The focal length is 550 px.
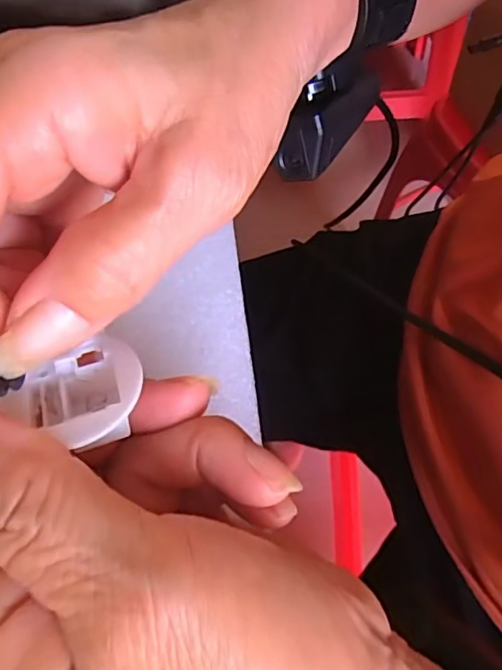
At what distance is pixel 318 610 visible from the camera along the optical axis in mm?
122

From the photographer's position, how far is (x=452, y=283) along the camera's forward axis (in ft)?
0.919

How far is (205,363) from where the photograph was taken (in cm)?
20.5

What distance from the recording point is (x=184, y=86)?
119 millimetres

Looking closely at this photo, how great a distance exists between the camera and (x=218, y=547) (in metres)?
0.120

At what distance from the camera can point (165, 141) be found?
0.394 feet

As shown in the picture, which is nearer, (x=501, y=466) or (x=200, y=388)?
(x=200, y=388)

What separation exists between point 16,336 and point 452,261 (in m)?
0.228

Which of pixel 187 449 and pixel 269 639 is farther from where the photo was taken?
pixel 187 449

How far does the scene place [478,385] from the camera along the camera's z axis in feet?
0.869

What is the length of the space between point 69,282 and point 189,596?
2.54 inches

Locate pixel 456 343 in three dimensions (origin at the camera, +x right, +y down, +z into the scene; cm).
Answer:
(10.1, 0.1, 27.5)

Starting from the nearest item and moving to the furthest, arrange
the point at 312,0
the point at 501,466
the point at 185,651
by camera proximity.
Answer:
the point at 185,651 < the point at 312,0 < the point at 501,466

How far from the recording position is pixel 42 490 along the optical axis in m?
0.117

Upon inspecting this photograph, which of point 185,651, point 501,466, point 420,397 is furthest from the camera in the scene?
point 420,397

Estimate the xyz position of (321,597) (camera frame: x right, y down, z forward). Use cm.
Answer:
(1.5, 5.1, 12.6)

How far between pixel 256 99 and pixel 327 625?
0.376 ft

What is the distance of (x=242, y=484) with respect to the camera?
0.147 m

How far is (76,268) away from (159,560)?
0.194 ft

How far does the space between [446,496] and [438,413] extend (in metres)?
0.039

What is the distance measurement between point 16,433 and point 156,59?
8.7cm

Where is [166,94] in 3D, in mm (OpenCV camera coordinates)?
(-19, -55, 117)
